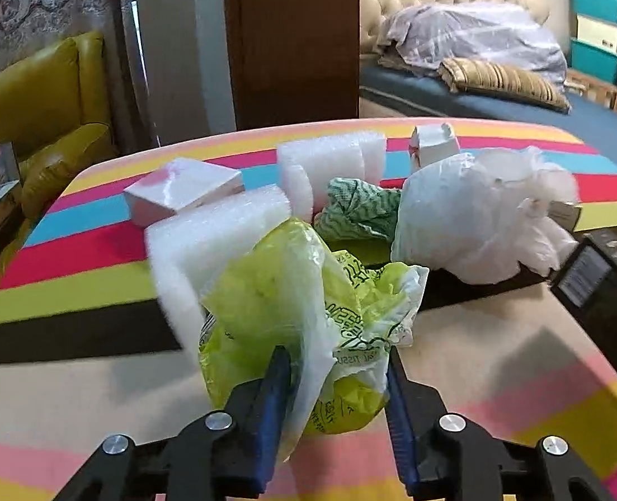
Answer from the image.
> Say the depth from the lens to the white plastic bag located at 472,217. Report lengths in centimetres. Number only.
16.3
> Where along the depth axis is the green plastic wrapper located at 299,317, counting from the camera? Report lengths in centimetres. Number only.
9.5
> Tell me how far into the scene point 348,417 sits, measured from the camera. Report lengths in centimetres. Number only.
10.0
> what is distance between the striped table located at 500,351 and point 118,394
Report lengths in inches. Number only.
8.2
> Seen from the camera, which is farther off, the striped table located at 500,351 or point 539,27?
point 539,27
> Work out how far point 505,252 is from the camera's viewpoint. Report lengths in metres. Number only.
0.166
